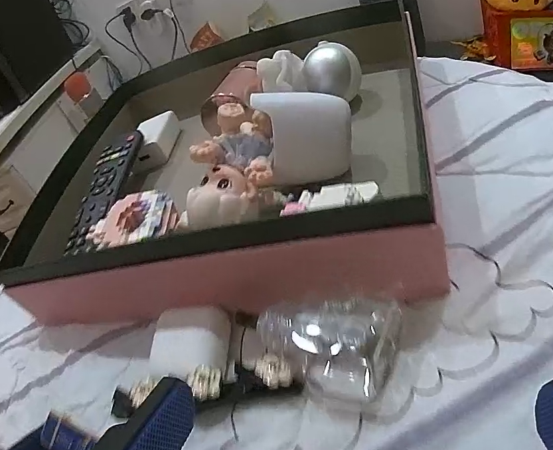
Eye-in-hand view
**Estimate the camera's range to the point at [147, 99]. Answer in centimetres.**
38.5

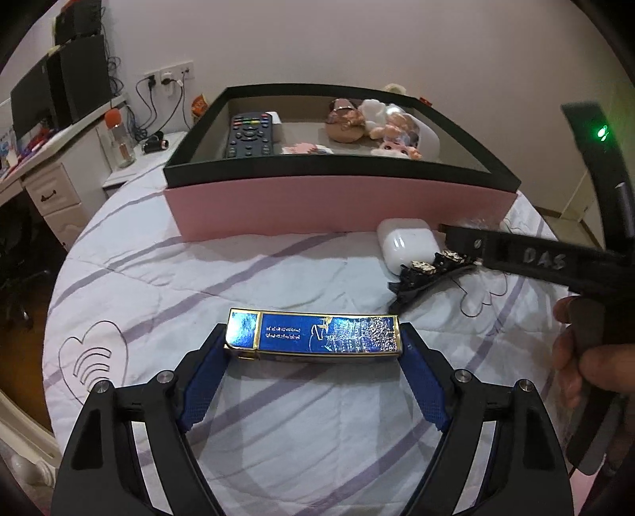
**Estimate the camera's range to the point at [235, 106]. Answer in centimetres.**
27.4

